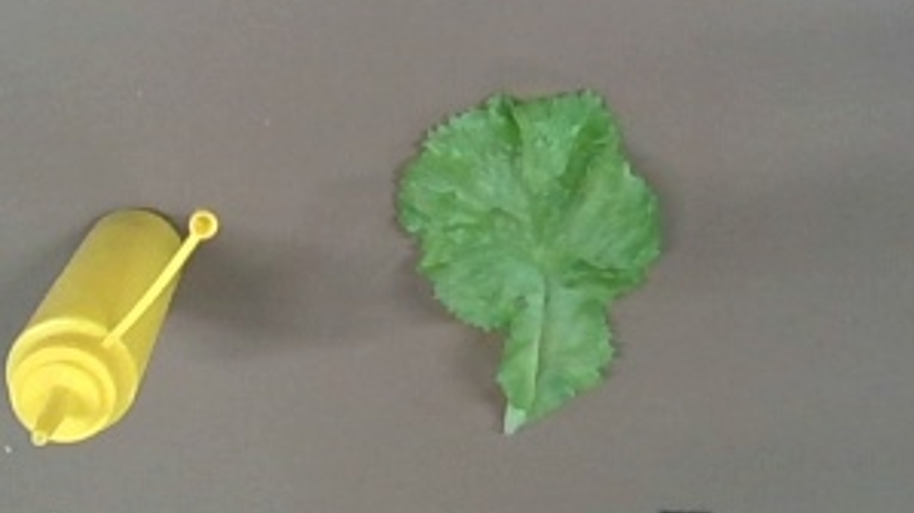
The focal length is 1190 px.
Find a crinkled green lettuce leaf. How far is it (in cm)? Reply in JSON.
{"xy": [524, 203], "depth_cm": 55.7}
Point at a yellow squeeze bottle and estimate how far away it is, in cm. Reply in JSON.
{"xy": [74, 364], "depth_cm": 42.0}
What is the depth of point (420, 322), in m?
0.579
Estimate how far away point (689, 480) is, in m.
0.602
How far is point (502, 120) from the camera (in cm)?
55.3
